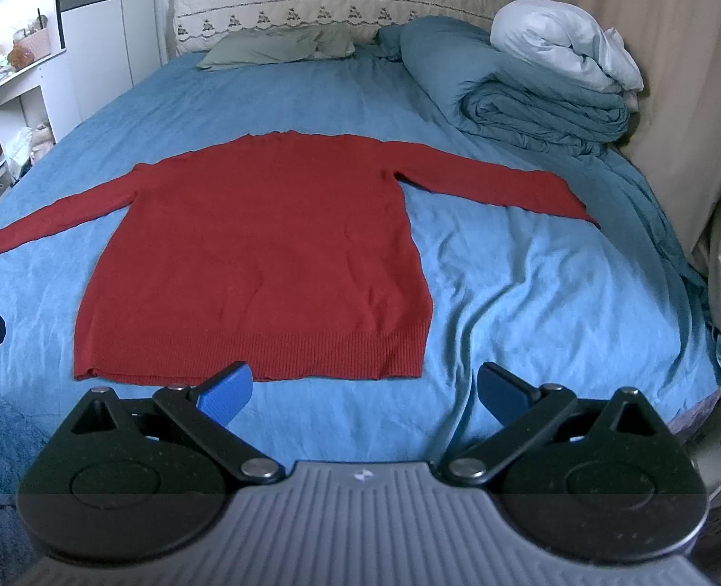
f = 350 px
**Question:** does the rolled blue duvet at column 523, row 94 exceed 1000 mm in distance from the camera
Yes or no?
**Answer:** No

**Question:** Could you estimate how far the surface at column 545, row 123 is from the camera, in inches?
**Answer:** Around 28.8 in

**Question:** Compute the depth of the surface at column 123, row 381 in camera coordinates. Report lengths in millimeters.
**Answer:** Around 311 mm

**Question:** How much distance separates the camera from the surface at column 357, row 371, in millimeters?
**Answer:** Around 347 mm

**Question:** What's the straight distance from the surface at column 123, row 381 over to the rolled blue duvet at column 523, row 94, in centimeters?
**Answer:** Around 95.6 cm

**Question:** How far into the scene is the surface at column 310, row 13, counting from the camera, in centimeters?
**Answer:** Around 132.4 cm

